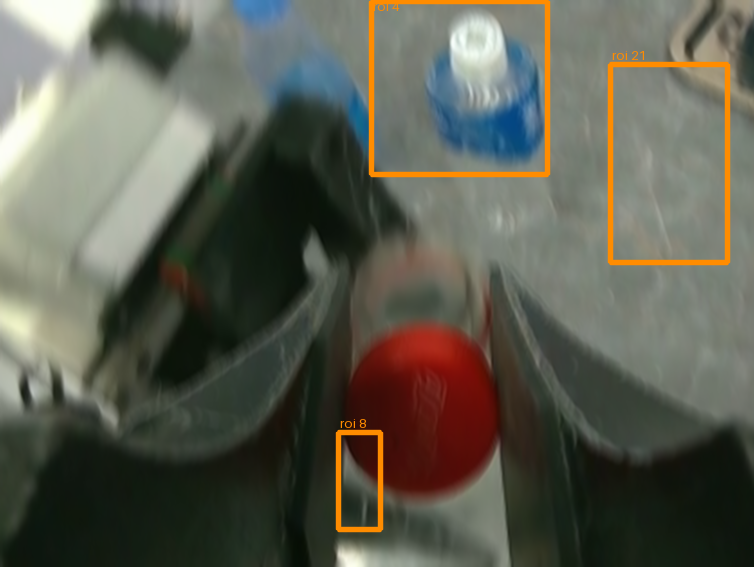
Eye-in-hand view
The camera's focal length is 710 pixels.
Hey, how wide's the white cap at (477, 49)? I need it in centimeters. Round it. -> Looks like 3cm.
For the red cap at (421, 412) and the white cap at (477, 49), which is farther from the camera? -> That would be the white cap.
